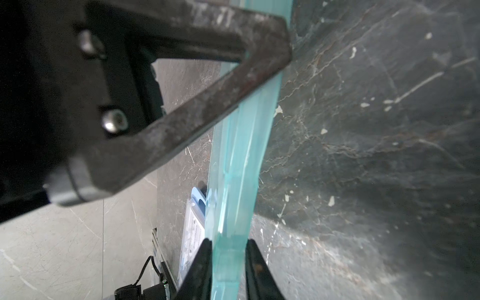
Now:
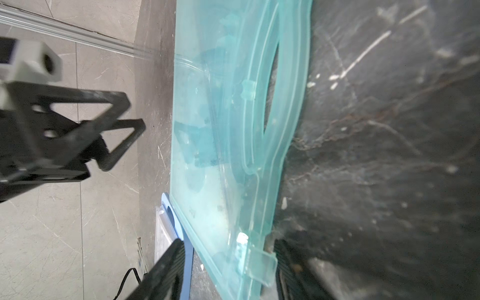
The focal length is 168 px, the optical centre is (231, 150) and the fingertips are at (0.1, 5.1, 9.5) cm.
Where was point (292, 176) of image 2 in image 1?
[341, 179]
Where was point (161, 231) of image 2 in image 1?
[193, 221]
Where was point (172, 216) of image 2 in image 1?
[204, 208]
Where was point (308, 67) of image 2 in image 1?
[363, 90]
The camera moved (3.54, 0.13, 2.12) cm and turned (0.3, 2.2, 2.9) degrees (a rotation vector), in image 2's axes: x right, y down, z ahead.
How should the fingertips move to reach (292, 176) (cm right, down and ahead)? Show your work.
Match in image 1: (341, 179)
Lens distortion: small
Corrected for the turn = (341, 179) rotated by (-0.3, -2.2, -2.9) degrees = (333, 174)
Parallax in x = 333 − 292 = 41 px
Pixels from centre = 333 − 231 = 102 px
Depth = (focal length × move right − pixels from centre × move ahead) ÷ parallax = (168 × 3.54 − 102 × 2.12) ÷ 41 = (594.72 − 216.24) ÷ 41 = 378.48 ÷ 41 = 9.2 cm
Right of the camera = (x − centre x) × depth ÷ focal length = (292 − 231) × 9.2 ÷ 168 = 3.3 cm
Down from the camera = (y − centre y) × depth ÷ focal length = (176 − 150) × 9.2 ÷ 168 = 1.4 cm
From the fingertips = (right, down, depth) − fingertips = (3.3, 1.4, 9.2) − (0.1, 5.1, 9.5) = (3.2, -3.7, -0.3) cm
Between the fingers? no
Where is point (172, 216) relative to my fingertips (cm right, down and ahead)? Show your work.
Match in image 1: (204, 208)
Lens distortion: small
Corrected for the turn = (204, 208) rotated by (-0.3, -2.2, -2.9) degrees = (200, 211)
Parallax in x = 200 − 172 = 28 px
Pixels from centre = 200 − 231 = -31 px
Depth = (focal length × move right − pixels from centre × move ahead) ÷ parallax = (168 × 3.54 − (-31) × 2.12) ÷ 28 = (594.72 − (-65.72)) ÷ 28 = 660.44 ÷ 28 = 23.6 cm
Right of the camera ≈ -8.2 cm
Down from the camera ≈ 8.7 cm
From the fingertips = (right, down, depth) − fingertips = (-8.2, 8.7, 23.6) − (0.1, 5.1, 9.5) = (-8.3, 3.6, 14.1) cm
Between the fingers? no
